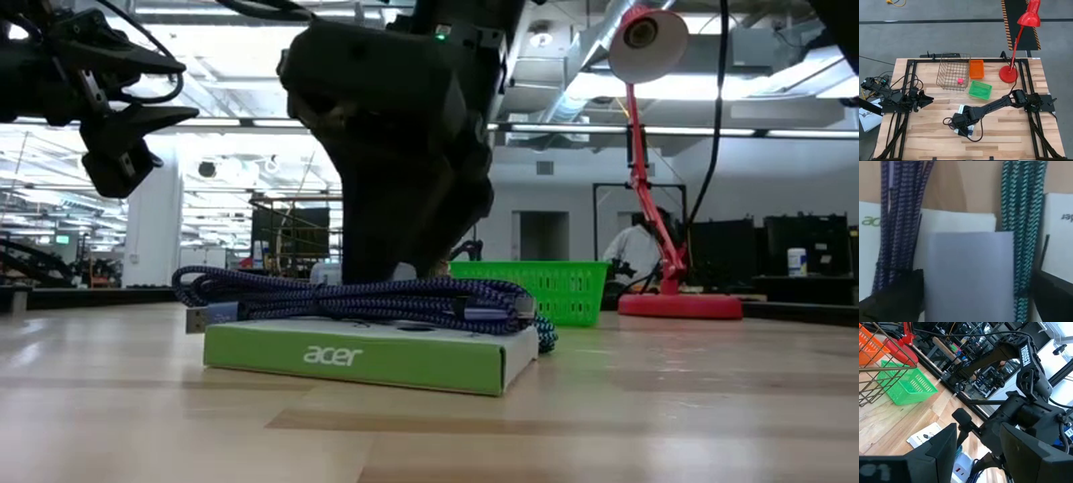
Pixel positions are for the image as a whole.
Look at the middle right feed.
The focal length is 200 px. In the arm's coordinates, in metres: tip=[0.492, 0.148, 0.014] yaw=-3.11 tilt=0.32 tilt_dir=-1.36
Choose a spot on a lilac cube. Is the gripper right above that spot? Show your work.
Lilac cube: at (968, 279)
Spot straight below the gripper: (979, 275)
Error right in the picture ~ -0.006 m
Error up in the picture ~ 0.002 m
Picture right, in the arm's axes = (cos(yaw), sin(yaw)) = (cos(-3.11), sin(-3.11)) = (-1.000, -0.032)
Picture up, in the arm's axes = (-sin(yaw), cos(yaw)) = (0.032, -1.000)
Move = error right * picture right + error up * picture up = -0.006 * (-1.000, -0.032) + 0.002 * (0.032, -1.000) = (0.006, -0.002) m
New position = tip + move = (0.492, 0.148) + (0.006, -0.002) = (0.498, 0.146) m
Distance to move = sqrt(0.006**2 + (-0.002)**2) = 0.006 m
Lined up (within 0.02 m)? 0.006 < 0.02, so yes
